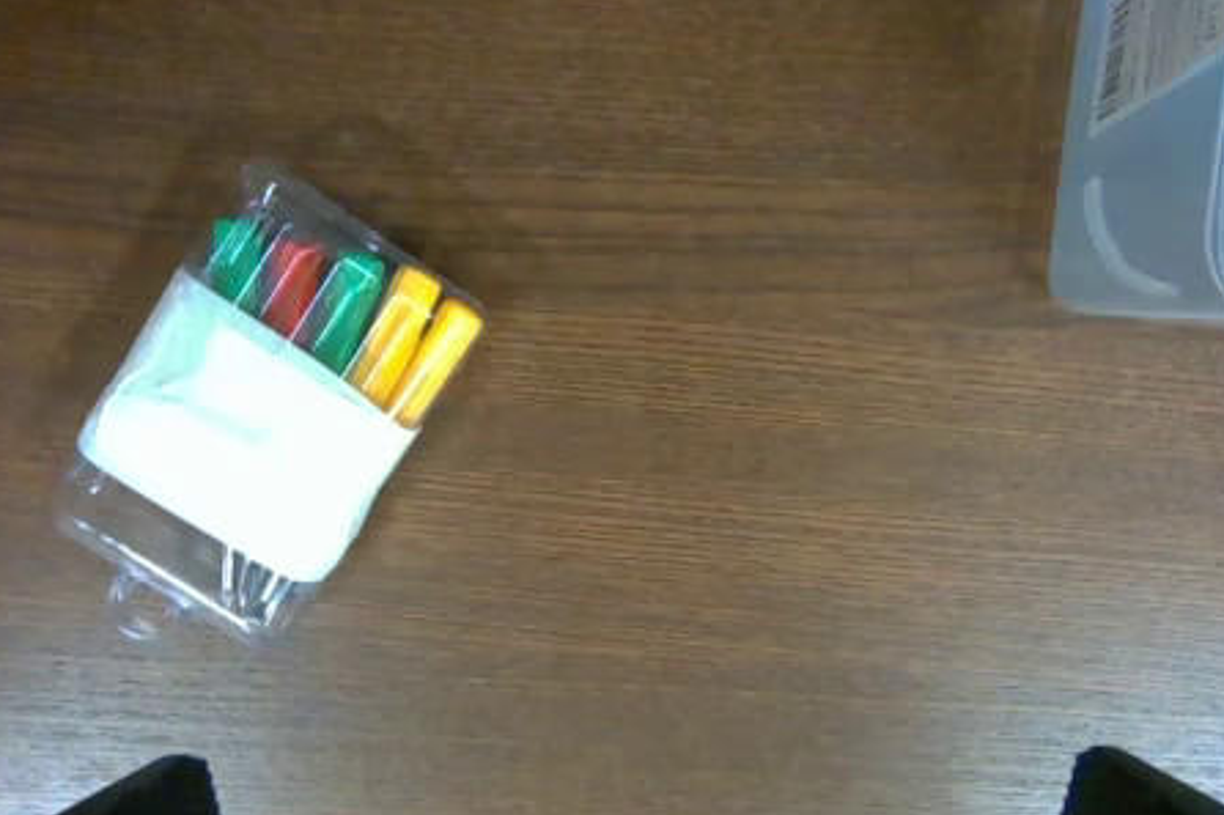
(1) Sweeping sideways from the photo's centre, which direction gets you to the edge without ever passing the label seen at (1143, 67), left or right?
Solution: left
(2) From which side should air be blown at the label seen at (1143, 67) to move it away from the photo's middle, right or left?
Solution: left
